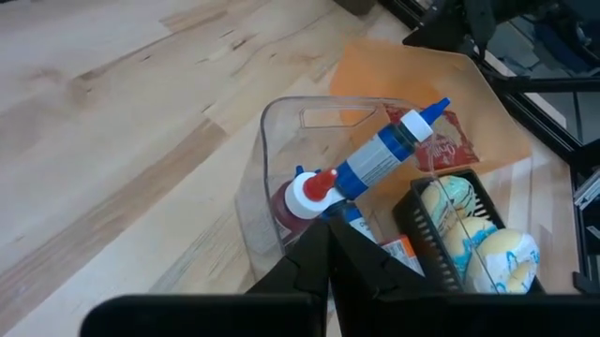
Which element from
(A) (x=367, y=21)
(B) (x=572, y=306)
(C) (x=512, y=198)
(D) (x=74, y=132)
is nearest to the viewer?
(B) (x=572, y=306)

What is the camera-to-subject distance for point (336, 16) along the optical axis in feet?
1.635

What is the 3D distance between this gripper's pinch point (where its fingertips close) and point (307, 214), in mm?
86

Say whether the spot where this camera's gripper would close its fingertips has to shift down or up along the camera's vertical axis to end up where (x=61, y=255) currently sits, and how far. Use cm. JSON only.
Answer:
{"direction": "down", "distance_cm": 3.9}

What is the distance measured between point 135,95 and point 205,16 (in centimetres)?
15.3

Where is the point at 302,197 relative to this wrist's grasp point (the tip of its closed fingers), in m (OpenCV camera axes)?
(-0.010, -0.002, 0.081)

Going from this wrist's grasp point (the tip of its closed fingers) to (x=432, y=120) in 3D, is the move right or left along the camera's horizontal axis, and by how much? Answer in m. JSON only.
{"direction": "right", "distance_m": 0.104}

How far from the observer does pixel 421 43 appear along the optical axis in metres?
0.422

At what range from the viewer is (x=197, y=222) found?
25.7 centimetres

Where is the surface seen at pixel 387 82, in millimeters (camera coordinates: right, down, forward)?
(131, -136, 465)

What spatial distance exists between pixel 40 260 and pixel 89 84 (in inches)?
6.14

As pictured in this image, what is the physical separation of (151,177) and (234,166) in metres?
0.074

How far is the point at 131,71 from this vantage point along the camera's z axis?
11.63 inches

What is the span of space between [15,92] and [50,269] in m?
0.150

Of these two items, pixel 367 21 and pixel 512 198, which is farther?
pixel 367 21

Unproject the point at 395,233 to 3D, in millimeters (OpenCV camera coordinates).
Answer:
(102, 69, 333)

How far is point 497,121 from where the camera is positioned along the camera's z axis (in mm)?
448

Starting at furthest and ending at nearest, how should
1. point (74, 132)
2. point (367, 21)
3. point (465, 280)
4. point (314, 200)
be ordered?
point (367, 21)
point (465, 280)
point (74, 132)
point (314, 200)

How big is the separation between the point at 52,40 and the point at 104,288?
232mm

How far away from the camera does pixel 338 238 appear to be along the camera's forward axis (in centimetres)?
8.4

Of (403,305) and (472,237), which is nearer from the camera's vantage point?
(403,305)

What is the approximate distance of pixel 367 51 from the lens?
16.14 inches

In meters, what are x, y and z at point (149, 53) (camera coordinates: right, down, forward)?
(-0.158, -0.122, 0.313)

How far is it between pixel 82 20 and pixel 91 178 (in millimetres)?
175

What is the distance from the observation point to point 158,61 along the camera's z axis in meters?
0.314

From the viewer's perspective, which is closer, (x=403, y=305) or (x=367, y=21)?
(x=403, y=305)

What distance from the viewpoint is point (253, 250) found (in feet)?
0.869
